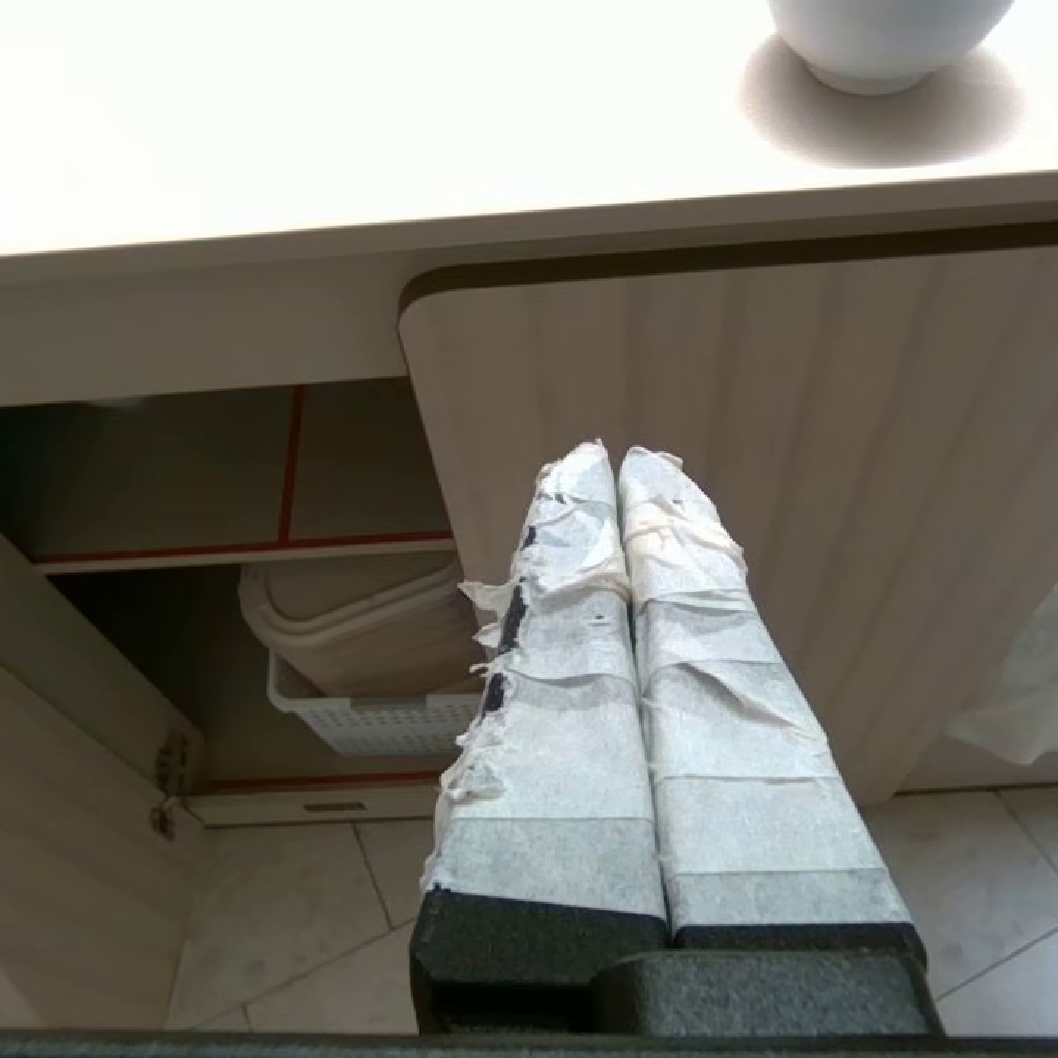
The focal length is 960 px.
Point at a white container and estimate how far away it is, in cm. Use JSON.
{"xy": [373, 637], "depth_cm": 92.7}
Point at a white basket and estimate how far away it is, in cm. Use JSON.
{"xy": [387, 725], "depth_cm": 103.0}
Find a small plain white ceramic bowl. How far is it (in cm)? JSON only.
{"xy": [869, 46], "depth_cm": 37.0}
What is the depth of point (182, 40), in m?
0.474
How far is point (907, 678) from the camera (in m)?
0.806
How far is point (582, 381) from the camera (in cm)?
47.1
